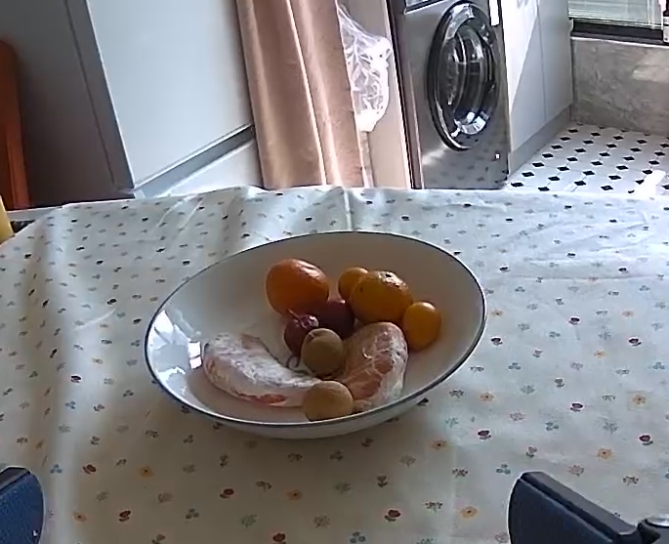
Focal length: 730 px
- i need the depth for the white bowl at [457, 286]
(in centimeters)
- Roughly 45 centimeters from the viewpoint.
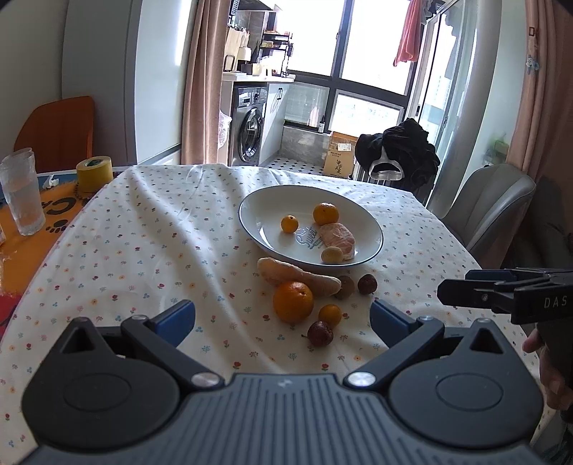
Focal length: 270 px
- i need the depth for the dark red fruit at [319, 333]
(in centimeters)
- Roughly 24 centimeters from the viewpoint.
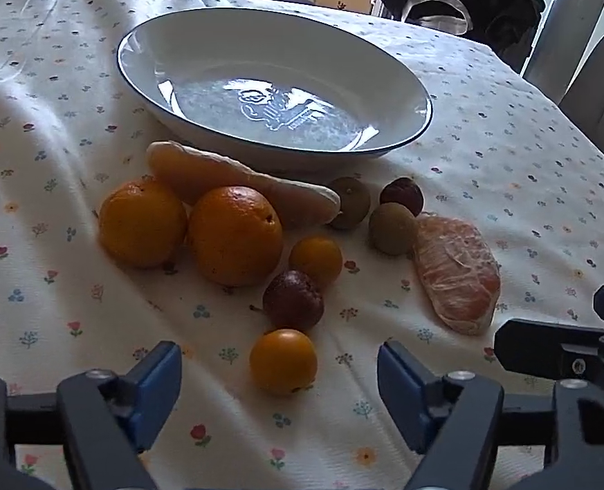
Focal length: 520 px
- i need the depth for the dark wrinkled fruit at [293, 298]
(in centimeters)
- Roughly 21 centimeters from the viewpoint.
